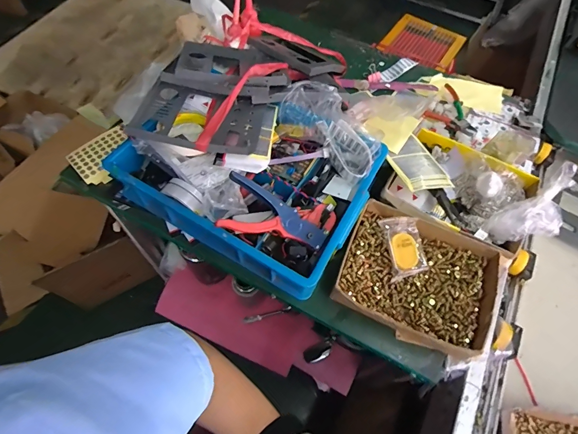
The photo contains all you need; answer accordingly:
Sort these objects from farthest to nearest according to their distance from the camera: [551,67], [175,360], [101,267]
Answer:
[101,267] → [551,67] → [175,360]

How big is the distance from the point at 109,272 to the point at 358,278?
37.45 inches

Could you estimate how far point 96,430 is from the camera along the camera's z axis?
201 mm

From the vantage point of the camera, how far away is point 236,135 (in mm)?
548

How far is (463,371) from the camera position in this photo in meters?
0.492

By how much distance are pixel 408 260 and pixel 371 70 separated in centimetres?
46.4

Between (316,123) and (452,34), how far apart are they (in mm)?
1047

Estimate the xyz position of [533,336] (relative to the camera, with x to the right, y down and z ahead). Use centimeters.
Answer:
(44.5, 21.7, 62.9)

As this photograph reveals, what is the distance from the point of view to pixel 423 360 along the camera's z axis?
498 mm

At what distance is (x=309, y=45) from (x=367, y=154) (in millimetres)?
385

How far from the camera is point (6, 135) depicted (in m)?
1.305

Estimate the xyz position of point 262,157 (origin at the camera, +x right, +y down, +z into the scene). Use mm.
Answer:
(-41, -91, 535)

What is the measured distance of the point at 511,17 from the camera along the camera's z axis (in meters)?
1.340

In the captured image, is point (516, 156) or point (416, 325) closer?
point (416, 325)

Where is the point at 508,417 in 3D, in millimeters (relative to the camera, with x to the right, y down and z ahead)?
(313, 286, 493)

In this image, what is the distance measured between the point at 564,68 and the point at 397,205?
28.03 inches

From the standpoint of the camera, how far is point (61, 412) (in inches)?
7.41

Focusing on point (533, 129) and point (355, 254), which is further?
point (533, 129)

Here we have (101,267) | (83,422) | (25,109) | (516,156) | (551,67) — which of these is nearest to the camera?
(83,422)

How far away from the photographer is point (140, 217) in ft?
2.037

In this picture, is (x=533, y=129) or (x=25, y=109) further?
(x=25, y=109)

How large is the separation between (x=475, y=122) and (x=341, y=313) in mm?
513

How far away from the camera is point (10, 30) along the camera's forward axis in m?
1.973
